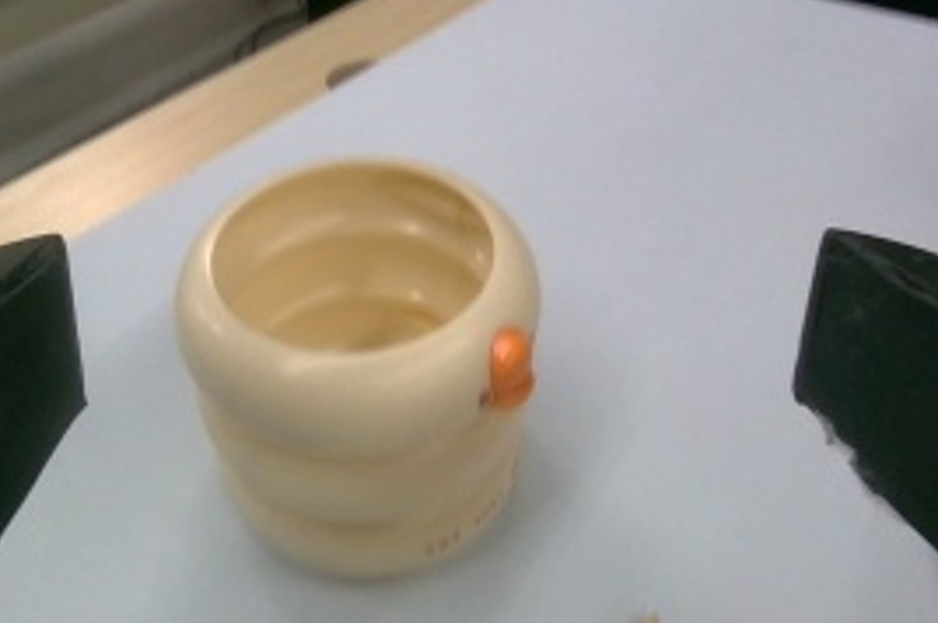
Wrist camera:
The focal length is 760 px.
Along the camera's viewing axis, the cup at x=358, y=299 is 26.7 cm out.
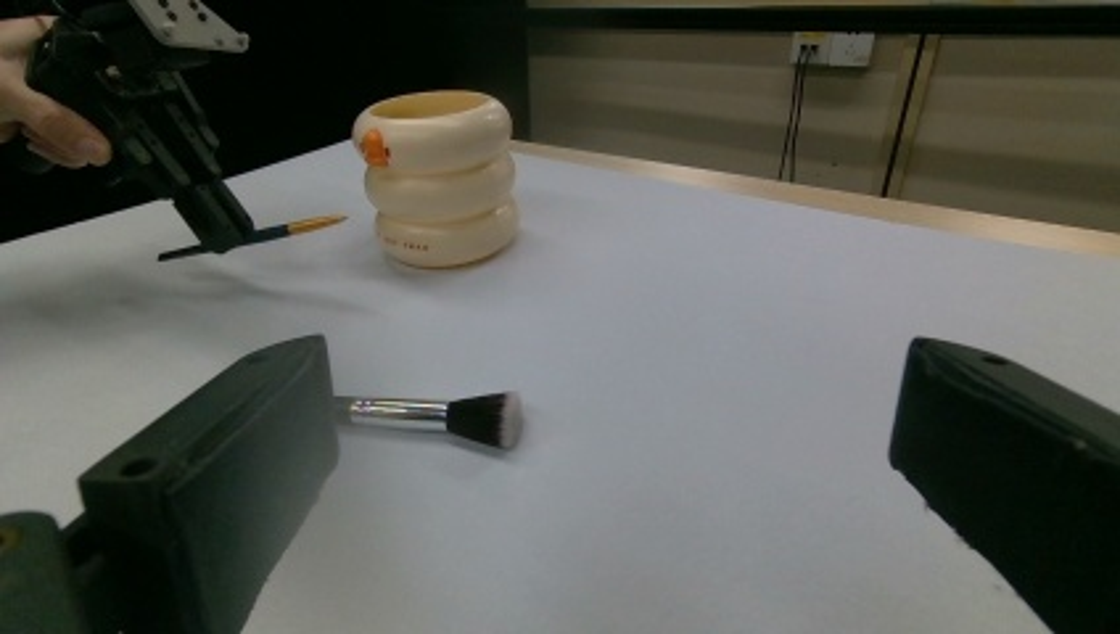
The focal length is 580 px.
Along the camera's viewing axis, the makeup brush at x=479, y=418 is 24.3 cm out.
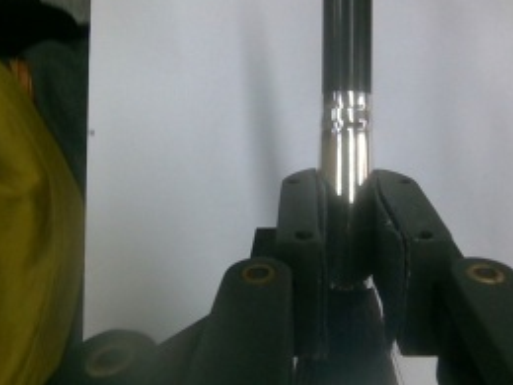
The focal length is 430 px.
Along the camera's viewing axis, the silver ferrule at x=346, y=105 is 8.3 cm out.
